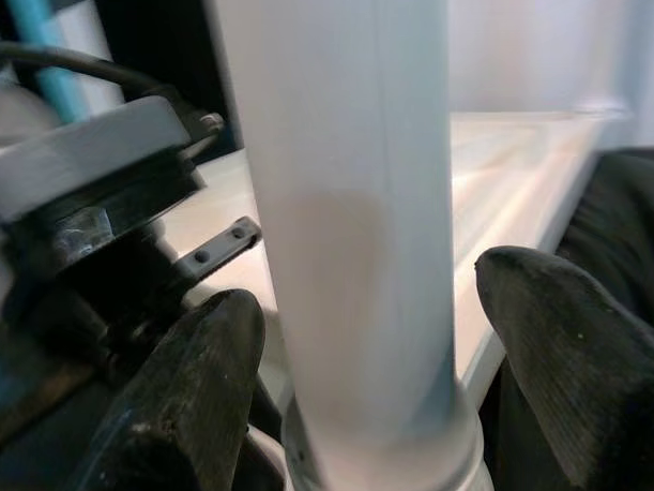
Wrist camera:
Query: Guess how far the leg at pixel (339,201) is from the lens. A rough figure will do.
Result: I'd say 3 in.
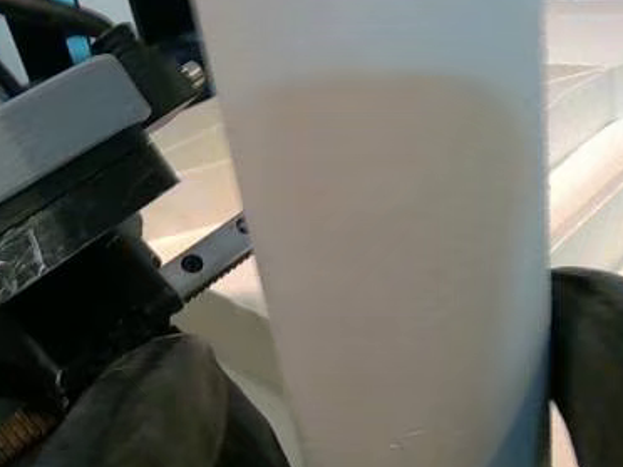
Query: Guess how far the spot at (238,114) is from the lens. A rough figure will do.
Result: I'd say 3 in.
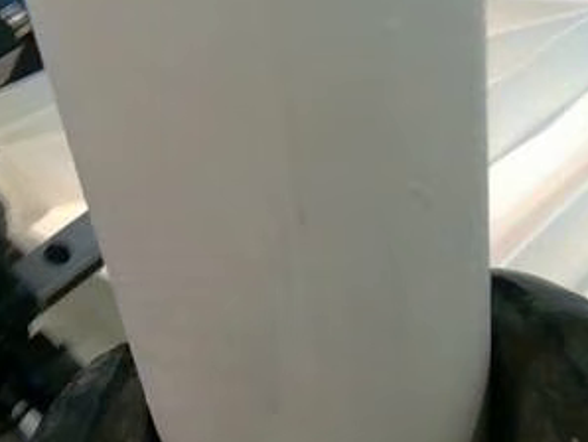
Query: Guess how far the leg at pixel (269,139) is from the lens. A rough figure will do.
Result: I'd say 2 in.
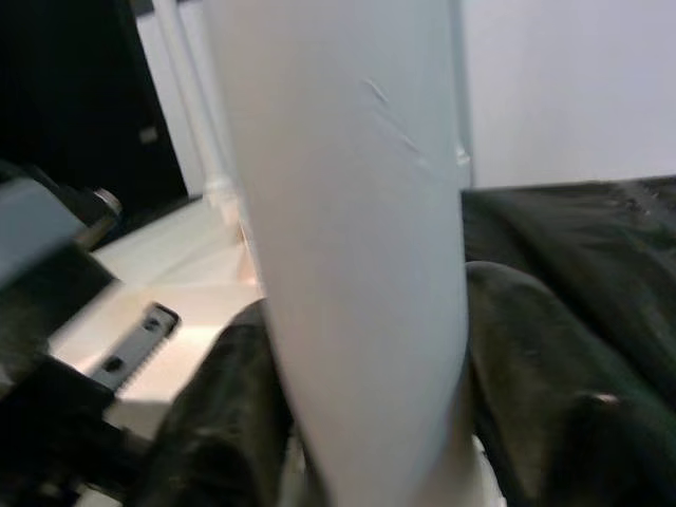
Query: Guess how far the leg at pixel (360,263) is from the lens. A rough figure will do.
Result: I'd say 2 in.
